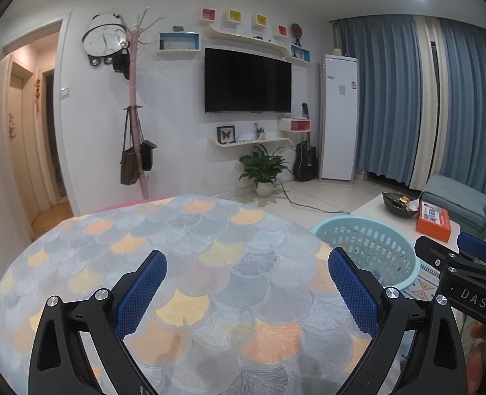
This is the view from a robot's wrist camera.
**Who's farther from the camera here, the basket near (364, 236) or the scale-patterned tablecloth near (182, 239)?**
The basket

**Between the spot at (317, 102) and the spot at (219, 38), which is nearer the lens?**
The spot at (219, 38)

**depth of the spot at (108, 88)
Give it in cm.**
About 117.5 centimeters

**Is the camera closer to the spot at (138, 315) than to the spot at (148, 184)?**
Yes

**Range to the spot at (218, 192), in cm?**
About 207.6 centimeters

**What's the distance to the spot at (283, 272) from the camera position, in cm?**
About 22.0 centimeters

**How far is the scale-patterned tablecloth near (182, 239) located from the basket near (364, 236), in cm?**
About 45.5 centimeters

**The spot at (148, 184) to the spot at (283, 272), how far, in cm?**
About 168.9 centimeters

